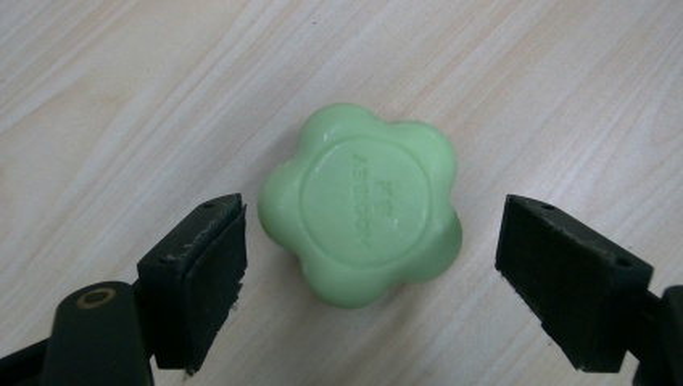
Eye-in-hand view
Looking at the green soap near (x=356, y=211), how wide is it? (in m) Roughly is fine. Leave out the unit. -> 0.06
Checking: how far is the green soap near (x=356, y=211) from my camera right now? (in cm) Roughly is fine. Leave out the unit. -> 10
